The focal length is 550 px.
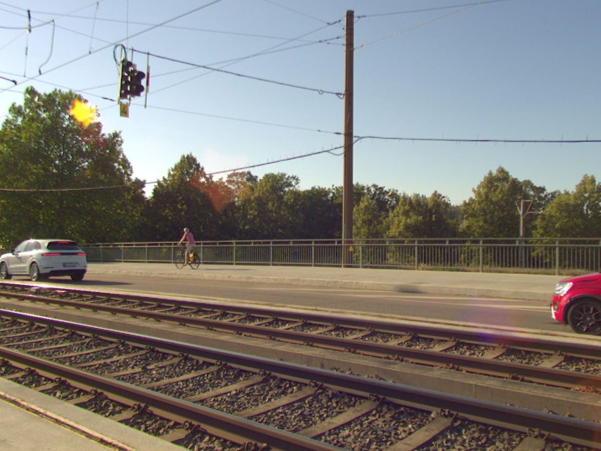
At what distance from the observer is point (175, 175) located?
207 feet

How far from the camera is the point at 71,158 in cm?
4470

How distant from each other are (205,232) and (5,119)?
23.1 metres

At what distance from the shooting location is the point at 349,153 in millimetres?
24643

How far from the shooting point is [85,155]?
153ft

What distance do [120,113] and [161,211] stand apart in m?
46.6

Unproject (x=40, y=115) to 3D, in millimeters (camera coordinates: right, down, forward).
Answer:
(-22683, -9276, 47492)

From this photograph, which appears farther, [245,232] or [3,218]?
[245,232]

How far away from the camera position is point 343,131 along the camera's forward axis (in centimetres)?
2477

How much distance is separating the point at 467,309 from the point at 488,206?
5576 cm

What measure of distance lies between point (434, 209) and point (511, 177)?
988cm

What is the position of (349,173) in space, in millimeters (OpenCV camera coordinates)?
(2176, -2243, 24666)

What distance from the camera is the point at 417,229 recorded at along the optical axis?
205ft

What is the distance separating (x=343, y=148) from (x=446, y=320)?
15.3m

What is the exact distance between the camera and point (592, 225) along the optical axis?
63871mm

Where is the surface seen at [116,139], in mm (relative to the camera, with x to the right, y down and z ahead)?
(-16713, -7585, 49583)

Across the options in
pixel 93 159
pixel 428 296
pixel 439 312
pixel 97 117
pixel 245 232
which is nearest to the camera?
pixel 439 312

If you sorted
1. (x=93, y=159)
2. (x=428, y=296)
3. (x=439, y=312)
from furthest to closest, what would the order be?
(x=93, y=159)
(x=428, y=296)
(x=439, y=312)

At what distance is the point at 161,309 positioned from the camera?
11480 mm

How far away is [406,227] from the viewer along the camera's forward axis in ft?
203

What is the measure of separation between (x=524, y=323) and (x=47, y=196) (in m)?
41.0

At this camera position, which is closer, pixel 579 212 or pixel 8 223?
pixel 8 223

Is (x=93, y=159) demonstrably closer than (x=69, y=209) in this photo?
Yes
